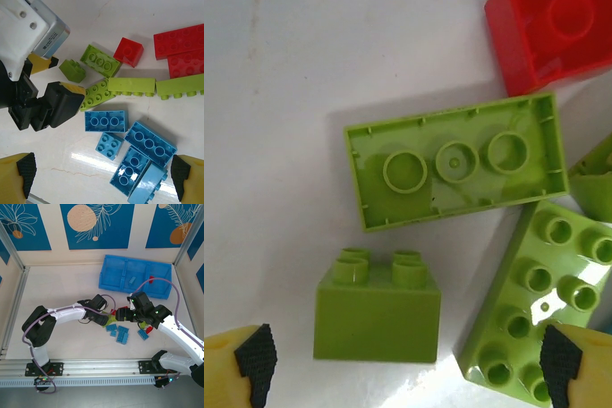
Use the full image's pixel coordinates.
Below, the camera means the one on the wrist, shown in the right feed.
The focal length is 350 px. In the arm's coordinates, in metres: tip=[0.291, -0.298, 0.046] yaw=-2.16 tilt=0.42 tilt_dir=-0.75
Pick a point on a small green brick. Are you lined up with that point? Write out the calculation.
Small green brick: pixel (375, 311)
Going straight down, the gripper lands at: (406, 342)
Gap right in the image ≈ -0.009 m
Gap up in the image ≈ 0.011 m
Image right, in the arm's axes = (cos(yaw), sin(yaw)) = (cos(-2.16), sin(-2.16)) = (-0.556, -0.831)
Image up, in the arm's axes = (-sin(yaw), cos(yaw)) = (0.831, -0.556)
Move = gap right * image right + gap up * image up = -0.009 * (-0.556, -0.831) + 0.011 * (0.831, -0.556) = (0.014, 0.001) m
New position = tip + move = (0.291, -0.298) + (0.014, 0.001) = (0.305, -0.297) m
Distance to move = sqrt(0.014^2 + 0.001^2) = 0.014 m
Lined up (within 0.02 m)? 0.014 < 0.02, so yes
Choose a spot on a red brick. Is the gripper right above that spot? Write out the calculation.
Red brick: pixel (562, 38)
Going straight down, the gripper lands at: (406, 342)
Gap right in the image ≈ 0.043 m
Gap up in the image ≈ 0.080 m
Image right, in the arm's axes = (cos(yaw), sin(yaw)) = (cos(-2.16), sin(-2.16)) = (-0.556, -0.831)
Image up, in the arm's axes = (-sin(yaw), cos(yaw)) = (0.831, -0.556)
Move = gap right * image right + gap up * image up = 0.043 * (-0.556, -0.831) + 0.080 * (0.831, -0.556) = (0.043, -0.080) m
New position = tip + move = (0.291, -0.298) + (0.043, -0.080) = (0.334, -0.378) m
Distance to move = sqrt(0.043^2 + (-0.080)^2) = 0.091 m
Lined up (within 0.02 m)? 0.091 >= 0.02, so no
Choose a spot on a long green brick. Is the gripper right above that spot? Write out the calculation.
Long green brick: pixel (540, 306)
Going straight down, the gripper lands at: (406, 342)
Gap right in the image ≈ 0.043 m
Gap up in the image ≈ 0.004 m
Image right, in the arm's axes = (cos(yaw), sin(yaw)) = (cos(-2.16), sin(-2.16)) = (-0.556, -0.831)
Image up, in the arm's axes = (-sin(yaw), cos(yaw)) = (0.831, -0.556)
Move = gap right * image right + gap up * image up = 0.043 * (-0.556, -0.831) + 0.004 * (0.831, -0.556) = (-0.021, -0.038) m
New position = tip + move = (0.291, -0.298) + (-0.021, -0.038) = (0.270, -0.336) m
Distance to move = sqrt((-0.021)^2 + (-0.038)^2) = 0.043 m
Lined up (within 0.02 m)? 0.043 >= 0.02, so no
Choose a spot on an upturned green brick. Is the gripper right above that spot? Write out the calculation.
Upturned green brick: pixel (458, 163)
Going straight down, the gripper lands at: (406, 342)
Gap right in the image ≈ 0.017 m
Gap up in the image ≈ 0.049 m
Image right, in the arm's axes = (cos(yaw), sin(yaw)) = (cos(-2.16), sin(-2.16)) = (-0.556, -0.831)
Image up, in the arm's axes = (-sin(yaw), cos(yaw)) = (0.831, -0.556)
Move = gap right * image right + gap up * image up = 0.017 * (-0.556, -0.831) + 0.049 * (0.831, -0.556) = (0.031, -0.041) m
New position = tip + move = (0.291, -0.298) + (0.031, -0.041) = (0.322, -0.339) m
Distance to move = sqrt(0.031^2 + (-0.041)^2) = 0.051 m
Lined up (within 0.02 m)? 0.051 >= 0.02, so no
